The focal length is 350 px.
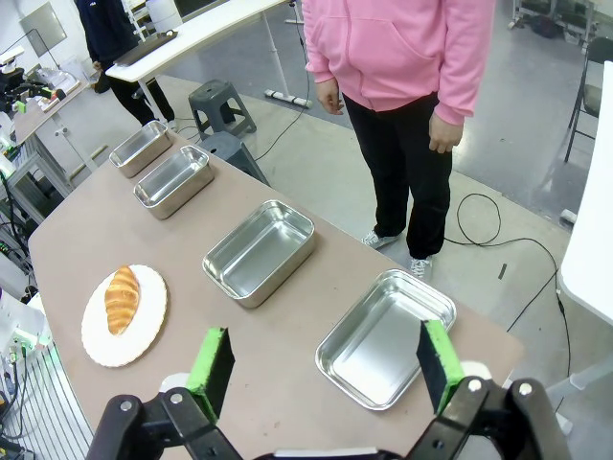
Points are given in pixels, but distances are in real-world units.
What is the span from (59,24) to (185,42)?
509.4cm

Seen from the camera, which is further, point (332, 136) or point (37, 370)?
point (332, 136)

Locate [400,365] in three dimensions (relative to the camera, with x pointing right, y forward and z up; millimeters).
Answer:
(134, 457, -182)

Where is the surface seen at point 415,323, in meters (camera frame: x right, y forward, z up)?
(0.162, 0.487, -0.128)

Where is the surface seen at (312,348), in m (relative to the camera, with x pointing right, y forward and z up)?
(0.009, 0.502, -0.166)

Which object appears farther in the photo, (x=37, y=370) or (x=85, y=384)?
(x=37, y=370)

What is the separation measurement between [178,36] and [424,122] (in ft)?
5.399

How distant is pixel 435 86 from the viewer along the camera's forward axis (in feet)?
2.396

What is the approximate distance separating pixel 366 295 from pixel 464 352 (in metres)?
0.168

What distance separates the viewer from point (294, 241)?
0.628 m

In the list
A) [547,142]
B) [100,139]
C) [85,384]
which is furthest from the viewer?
[100,139]

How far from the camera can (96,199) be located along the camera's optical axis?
0.873 meters

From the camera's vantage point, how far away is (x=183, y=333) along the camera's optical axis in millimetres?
562

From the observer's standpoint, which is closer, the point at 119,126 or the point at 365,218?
the point at 365,218

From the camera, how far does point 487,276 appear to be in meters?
1.409

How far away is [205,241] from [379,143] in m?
0.687

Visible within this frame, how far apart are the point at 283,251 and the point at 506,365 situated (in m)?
0.419

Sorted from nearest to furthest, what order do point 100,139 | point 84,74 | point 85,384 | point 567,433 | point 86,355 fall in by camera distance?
point 85,384 < point 86,355 < point 567,433 < point 100,139 < point 84,74

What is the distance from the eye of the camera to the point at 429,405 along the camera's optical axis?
16.16 inches

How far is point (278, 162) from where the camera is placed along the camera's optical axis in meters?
2.221

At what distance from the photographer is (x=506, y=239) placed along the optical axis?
4.869 ft

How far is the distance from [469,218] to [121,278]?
1556 mm

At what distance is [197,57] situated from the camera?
388.5cm
